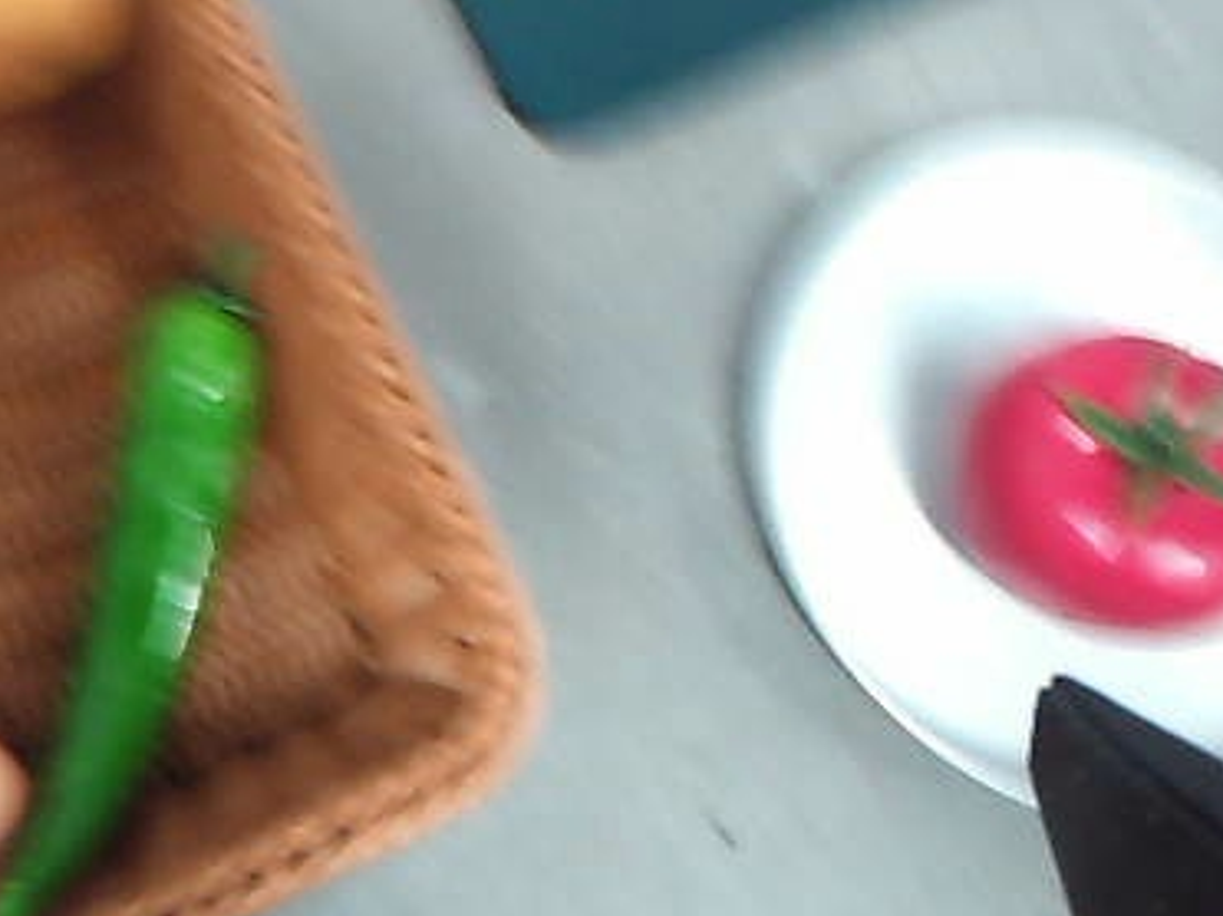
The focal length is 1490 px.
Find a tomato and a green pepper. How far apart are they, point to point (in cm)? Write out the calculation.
Tomato: pixel (1125, 472), depth ≈ 36.4 cm
Green pepper: pixel (202, 350), depth ≈ 37.5 cm
Gap across the image ≈ 22.8 cm
Depth gap = 37.5 - 36.4 = 1.1 cm
Distance = sqrt(gap across the image^2 + depth gap^2) = sqrt(22.8^2 + 1.1^2) = 22.8 cm
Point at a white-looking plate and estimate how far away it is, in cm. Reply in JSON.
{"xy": [984, 242], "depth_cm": 44.4}
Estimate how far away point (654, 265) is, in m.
0.440
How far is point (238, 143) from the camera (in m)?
0.376
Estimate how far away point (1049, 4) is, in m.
0.477
